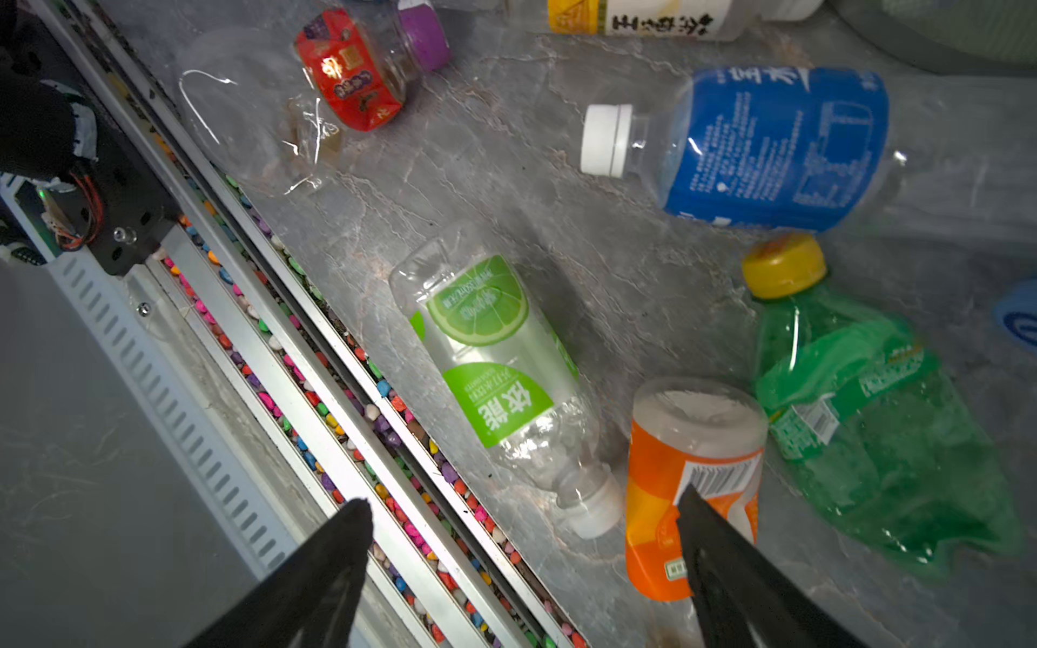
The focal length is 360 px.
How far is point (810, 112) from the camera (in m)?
0.14
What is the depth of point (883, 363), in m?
0.16
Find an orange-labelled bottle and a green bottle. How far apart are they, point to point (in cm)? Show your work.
Orange-labelled bottle: at (700, 424), depth ≈ 15.7 cm
Green bottle: at (887, 451), depth ≈ 16.4 cm
Gap in the image plane ≈ 8.9 cm
Depth gap = 16.4 - 15.7 = 0.7 cm
Distance = √(gap in the image plane² + depth gap²) = √(8.9² + 0.7²) = 8.9 cm
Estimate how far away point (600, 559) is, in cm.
22.4
